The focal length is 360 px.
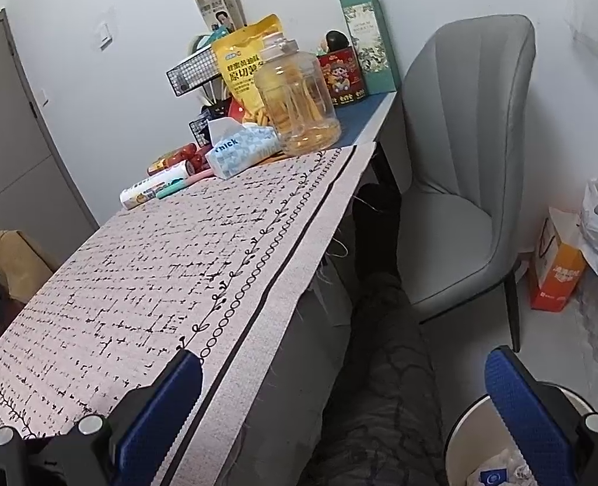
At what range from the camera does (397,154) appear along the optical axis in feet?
3.307

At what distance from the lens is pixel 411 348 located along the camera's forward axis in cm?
46.7

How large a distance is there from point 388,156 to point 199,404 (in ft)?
3.064

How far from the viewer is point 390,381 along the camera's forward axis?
407 millimetres

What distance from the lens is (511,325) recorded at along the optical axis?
0.846m

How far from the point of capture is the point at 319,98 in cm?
60.6

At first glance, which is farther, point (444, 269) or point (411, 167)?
point (411, 167)

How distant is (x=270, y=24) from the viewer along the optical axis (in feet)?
2.204

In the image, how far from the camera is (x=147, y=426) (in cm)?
7.4

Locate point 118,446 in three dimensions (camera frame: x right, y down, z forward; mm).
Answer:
(-42, 45, 63)

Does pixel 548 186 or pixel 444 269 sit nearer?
pixel 444 269

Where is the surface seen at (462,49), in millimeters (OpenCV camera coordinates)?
(374, -465, 696)

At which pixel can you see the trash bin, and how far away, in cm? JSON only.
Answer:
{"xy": [458, 454], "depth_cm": 44.4}

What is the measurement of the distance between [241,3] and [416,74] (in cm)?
59.1

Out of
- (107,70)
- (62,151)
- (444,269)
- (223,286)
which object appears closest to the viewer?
(223,286)

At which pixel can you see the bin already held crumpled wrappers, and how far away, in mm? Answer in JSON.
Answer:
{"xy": [502, 484], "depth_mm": 475}

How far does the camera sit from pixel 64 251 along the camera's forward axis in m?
1.795

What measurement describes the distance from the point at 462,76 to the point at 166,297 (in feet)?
2.555

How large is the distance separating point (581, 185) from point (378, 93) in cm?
70.0
